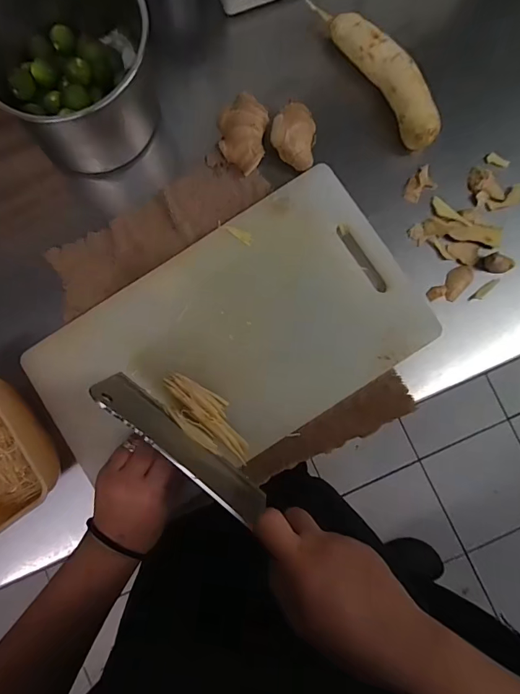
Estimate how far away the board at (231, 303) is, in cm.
38.3
